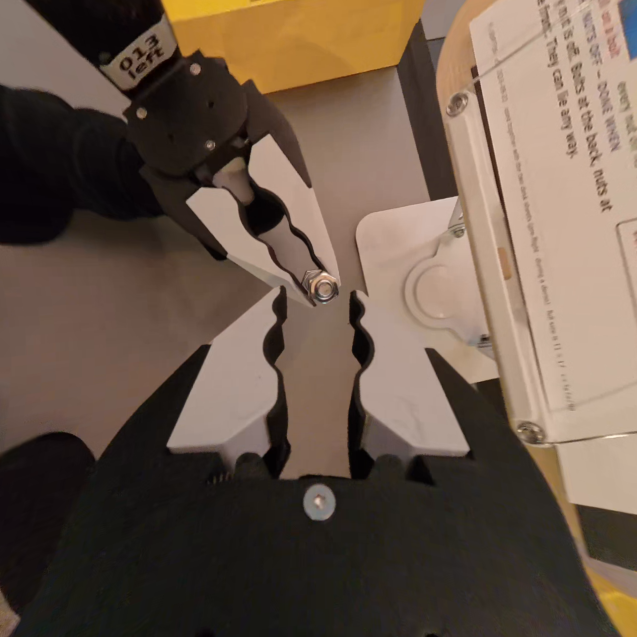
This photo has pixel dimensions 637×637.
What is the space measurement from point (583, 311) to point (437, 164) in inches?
11.04

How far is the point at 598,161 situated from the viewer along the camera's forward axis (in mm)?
131

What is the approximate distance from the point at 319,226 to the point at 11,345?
40.2 cm

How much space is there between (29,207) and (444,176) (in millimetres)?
497

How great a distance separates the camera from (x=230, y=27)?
25.3cm

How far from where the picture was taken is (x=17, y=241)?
1.037 ft

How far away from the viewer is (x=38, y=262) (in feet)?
1.058

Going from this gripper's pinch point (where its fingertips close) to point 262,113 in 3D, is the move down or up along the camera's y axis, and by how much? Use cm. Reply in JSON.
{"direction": "up", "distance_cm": 11.0}

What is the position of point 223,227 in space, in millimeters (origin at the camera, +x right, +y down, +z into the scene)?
(-60, -57, 168)

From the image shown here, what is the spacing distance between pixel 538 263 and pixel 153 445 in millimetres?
190

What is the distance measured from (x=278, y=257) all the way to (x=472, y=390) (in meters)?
0.285

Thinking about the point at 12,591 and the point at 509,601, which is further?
the point at 12,591

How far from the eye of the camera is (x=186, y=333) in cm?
32.1

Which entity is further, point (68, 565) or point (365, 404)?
point (365, 404)

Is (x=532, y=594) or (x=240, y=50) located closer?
(x=532, y=594)

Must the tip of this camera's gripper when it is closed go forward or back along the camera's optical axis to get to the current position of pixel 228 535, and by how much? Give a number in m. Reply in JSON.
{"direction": "back", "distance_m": 0.108}

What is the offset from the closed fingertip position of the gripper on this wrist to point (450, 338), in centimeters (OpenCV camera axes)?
(15.8, 3.9, 16.9)

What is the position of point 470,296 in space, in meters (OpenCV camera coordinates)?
(0.183, -0.026, 0.322)

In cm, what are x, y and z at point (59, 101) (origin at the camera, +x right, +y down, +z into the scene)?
(-30.9, -25.9, 32.0)

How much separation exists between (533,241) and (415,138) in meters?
0.270

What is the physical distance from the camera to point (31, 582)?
0.919ft

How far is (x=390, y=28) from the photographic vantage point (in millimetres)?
295

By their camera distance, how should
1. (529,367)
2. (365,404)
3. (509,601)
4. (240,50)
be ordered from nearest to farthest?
(509,601), (365,404), (529,367), (240,50)

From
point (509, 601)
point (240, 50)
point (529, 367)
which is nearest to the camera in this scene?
point (509, 601)

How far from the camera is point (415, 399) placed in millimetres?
75

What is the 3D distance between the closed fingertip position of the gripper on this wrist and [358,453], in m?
0.240

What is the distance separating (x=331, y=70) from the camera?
1.081 ft
